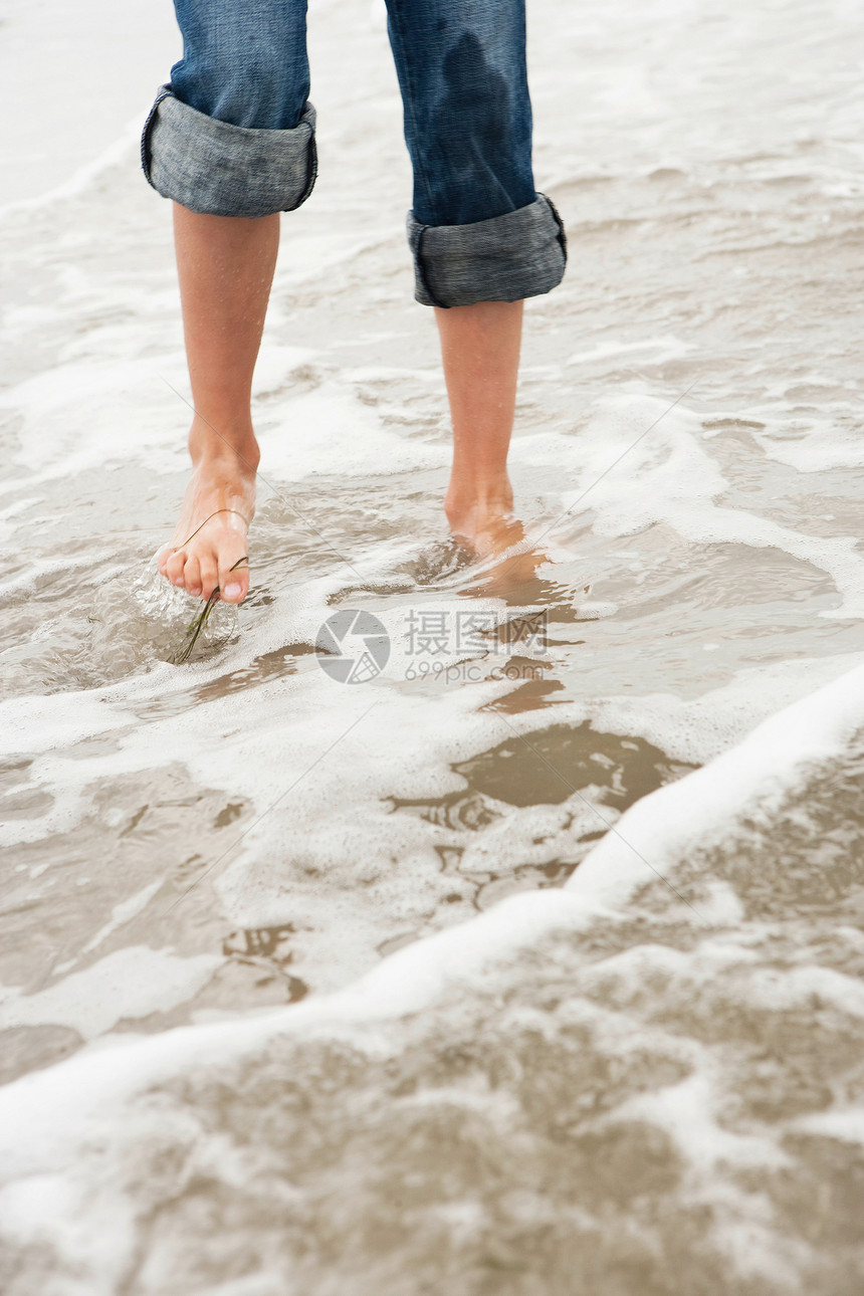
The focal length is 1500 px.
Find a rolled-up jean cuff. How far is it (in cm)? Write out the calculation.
Position in the image: (227, 161)
Edges: (142, 144), (313, 178)
Apparent size = sqrt((313 - 142)**2 + (178 - 144)**2) = 174 px
Actual size ~ 18.5 cm
Distance from the camera = focal length * actual size / apparent size = 1500 * 18.5 / 174 = 159.5 cm
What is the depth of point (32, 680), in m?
1.626
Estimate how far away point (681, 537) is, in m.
1.778
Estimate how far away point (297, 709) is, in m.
1.545
